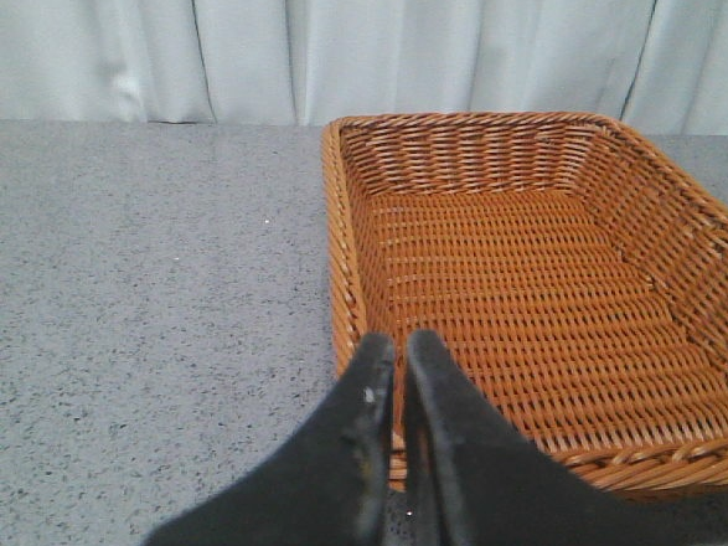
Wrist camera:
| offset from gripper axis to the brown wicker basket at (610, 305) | Right: 5.3 in and down: 4.0 in. |
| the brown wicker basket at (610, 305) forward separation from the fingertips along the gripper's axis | 9.3 in. |
